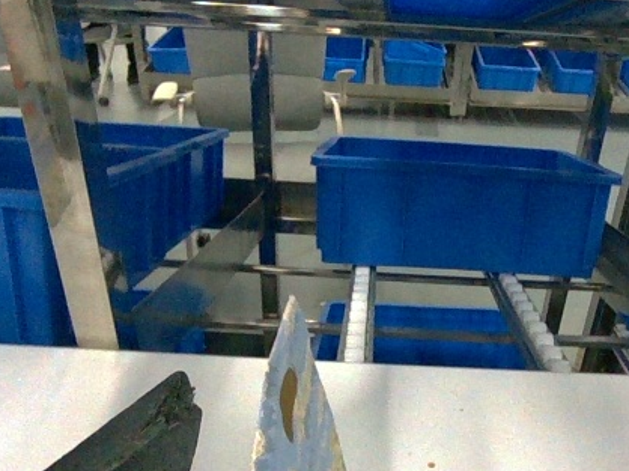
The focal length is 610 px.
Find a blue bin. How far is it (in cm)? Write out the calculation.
Location: (417, 203)
Edge pixels: (318, 198), (604, 215)
Size in the image = sqrt((604 - 318)^2 + (215 - 198)^2) = 287 px
True size: about 44.0 cm
Depth = focal length * true size / size in the image = 610 * 44.0 / 287 = 93.5 cm
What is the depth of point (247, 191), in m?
1.23
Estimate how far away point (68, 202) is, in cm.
46.2
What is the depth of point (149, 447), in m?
0.08
